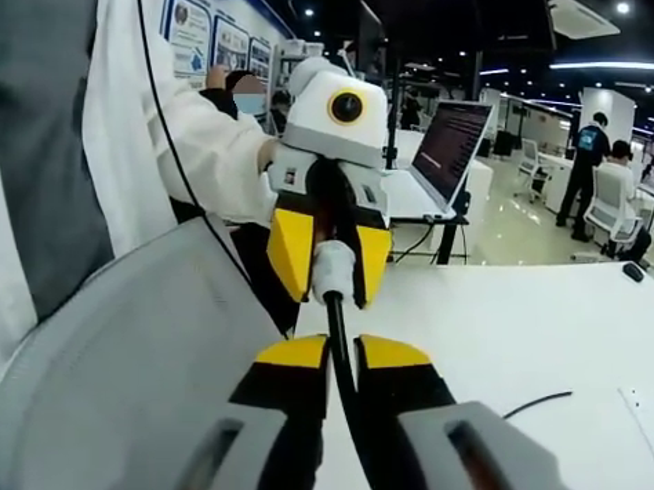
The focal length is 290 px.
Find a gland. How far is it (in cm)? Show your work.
Position in the image: (331, 269)
Edges: (312, 271), (352, 273)
Apparent span = √((352 - 312)² + (273 - 271)²) = 40 px
Real span ≈ 1.8 cm
Distance from the camera = focal length · real span / apparent span = 290 · 1.8 / 40 = 13.1 cm
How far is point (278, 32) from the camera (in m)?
3.742
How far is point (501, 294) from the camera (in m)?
0.558
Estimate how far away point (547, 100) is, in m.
4.539
